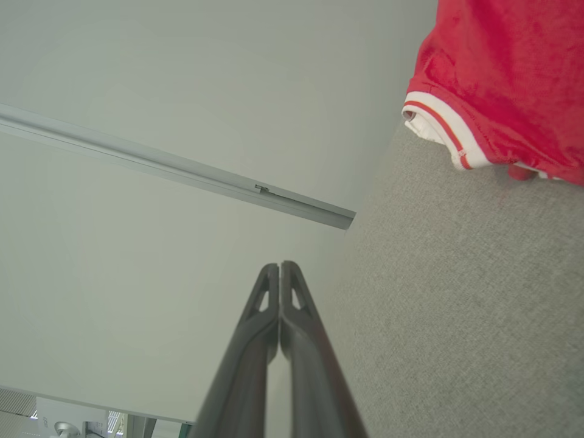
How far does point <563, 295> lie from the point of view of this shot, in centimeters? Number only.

14.5

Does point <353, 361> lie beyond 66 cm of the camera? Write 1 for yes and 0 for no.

0

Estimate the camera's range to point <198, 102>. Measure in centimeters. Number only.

63.9

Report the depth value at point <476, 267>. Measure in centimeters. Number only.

19.7

